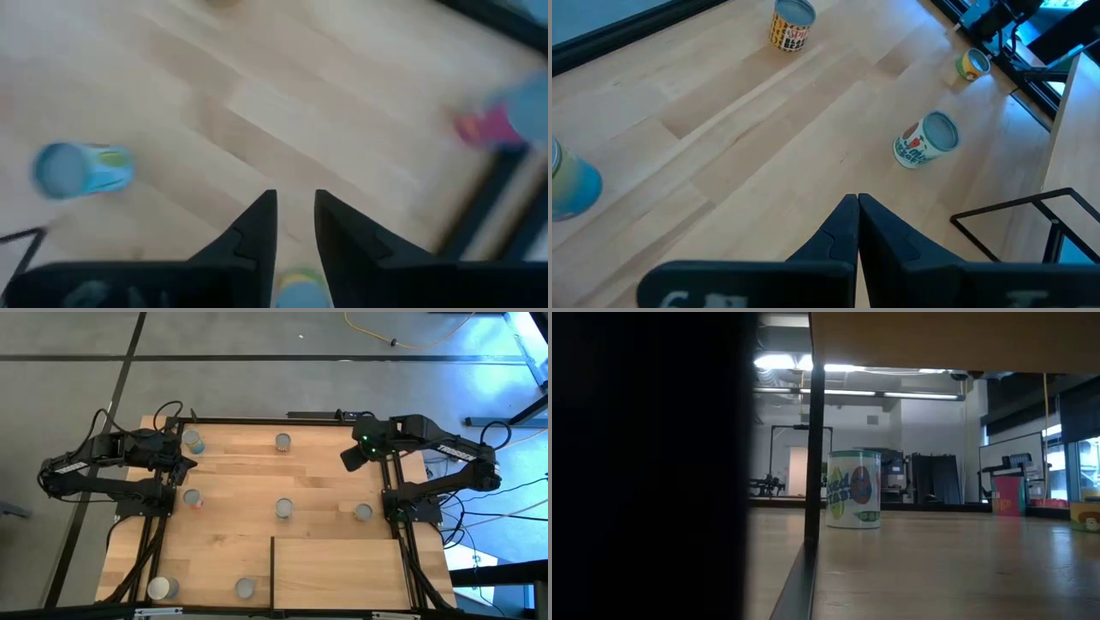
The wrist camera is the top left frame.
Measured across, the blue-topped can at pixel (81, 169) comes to 0.055 m.
